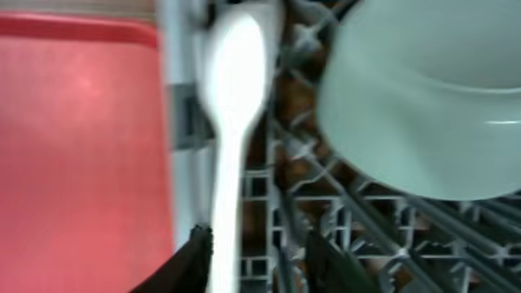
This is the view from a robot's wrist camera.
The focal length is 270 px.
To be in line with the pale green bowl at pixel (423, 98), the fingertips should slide seven centimetres right.
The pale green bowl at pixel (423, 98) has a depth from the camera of eleven centimetres.
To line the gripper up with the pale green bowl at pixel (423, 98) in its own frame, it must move four centimetres up.
